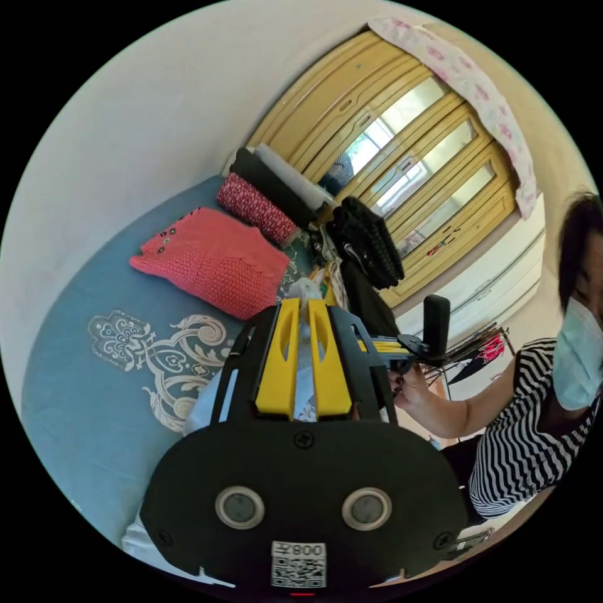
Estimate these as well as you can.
the spot at pixel [320, 157] depth: 0.858 m
the spot at pixel [351, 243] depth value: 0.653 m
distance from camera to the spot at pixel [187, 361]: 0.250 m
closer one (the spot at pixel [157, 382], the spot at pixel [370, 404]): The spot at pixel [370, 404]
camera-to-spot at pixel [222, 346] distance: 0.311 m
